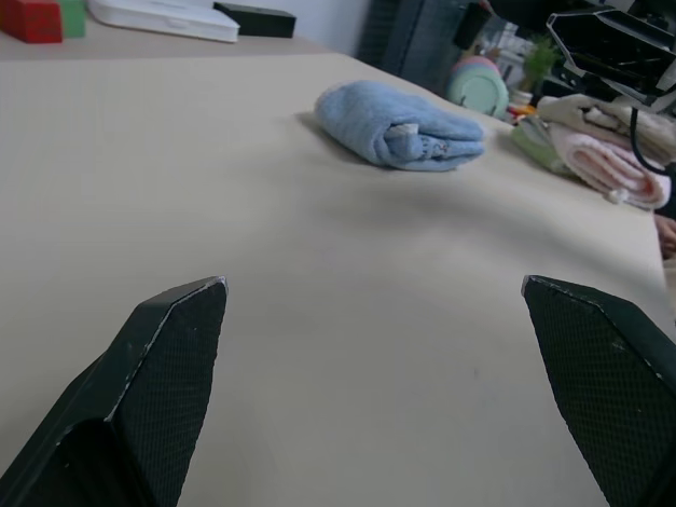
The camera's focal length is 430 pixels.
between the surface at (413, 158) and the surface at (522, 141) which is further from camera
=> The surface at (522, 141).
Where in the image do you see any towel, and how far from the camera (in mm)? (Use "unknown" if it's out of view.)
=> (396, 126), 393 mm
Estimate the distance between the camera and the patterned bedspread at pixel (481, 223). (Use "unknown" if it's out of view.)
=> unknown
